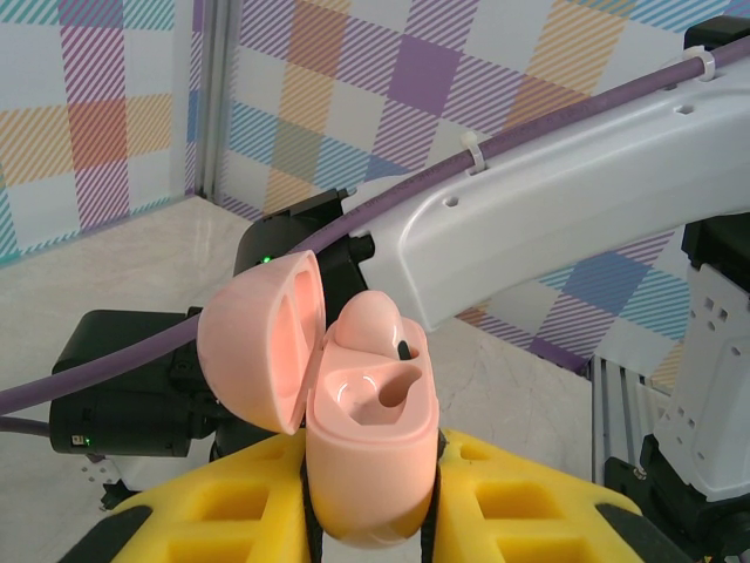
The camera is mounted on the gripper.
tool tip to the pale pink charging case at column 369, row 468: 3.1 cm
